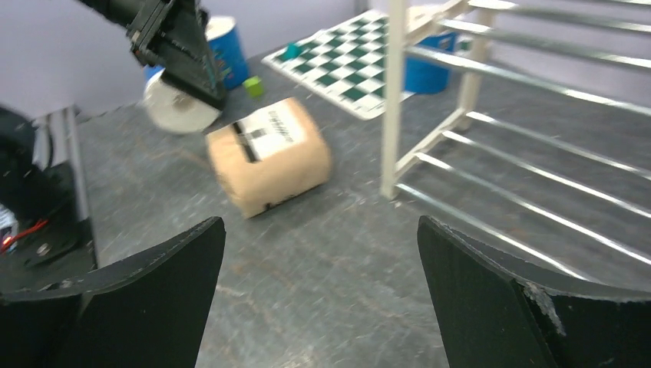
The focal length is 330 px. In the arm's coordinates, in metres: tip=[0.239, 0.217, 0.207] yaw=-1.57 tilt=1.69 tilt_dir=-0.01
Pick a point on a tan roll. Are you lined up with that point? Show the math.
Tan roll: pixel (267, 151)
Going straight down, the gripper lands at: (342, 367)
Gap right in the image ≈ -0.067 m
Gap up in the image ≈ 0.185 m
Image right, in the arm's axes = (cos(yaw), sin(yaw)) = (cos(-1.57), sin(-1.57)) = (0.001, -1.000)
Image up, in the arm's axes = (-sin(yaw), cos(yaw)) = (1.000, 0.001)
Move = gap right × image right + gap up × image up = -0.067 × (0.001, -1.000) + 0.185 × (1.000, 0.001) = (0.185, 0.067) m
New position = tip + move = (0.239, 0.217) + (0.185, 0.067) = (0.424, 0.284) m
Length of the move = √(0.185² + 0.067²) = 0.197 m
Lined up (within 0.02 m)? 0.197 ≥ 0.02, so no
